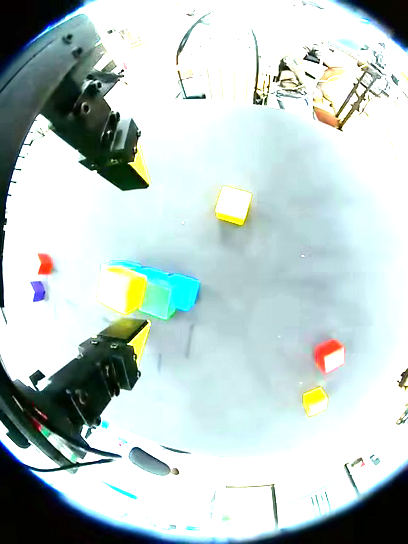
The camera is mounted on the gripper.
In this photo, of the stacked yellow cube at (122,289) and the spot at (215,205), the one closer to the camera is the stacked yellow cube at (122,289).
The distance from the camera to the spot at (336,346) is 17.3 cm.
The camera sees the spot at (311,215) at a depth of 19.6 cm.
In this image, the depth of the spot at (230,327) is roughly 20.7 cm.
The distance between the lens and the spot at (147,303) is 15.6 cm.
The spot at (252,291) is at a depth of 20.5 cm.
